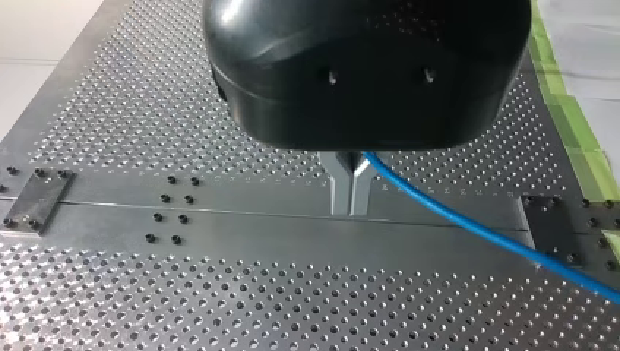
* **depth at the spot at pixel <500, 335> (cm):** 45.3
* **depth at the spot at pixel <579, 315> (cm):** 46.8
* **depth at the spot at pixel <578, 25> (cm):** 84.4
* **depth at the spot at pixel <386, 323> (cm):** 45.9
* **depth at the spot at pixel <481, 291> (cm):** 48.2
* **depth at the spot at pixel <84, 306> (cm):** 46.7
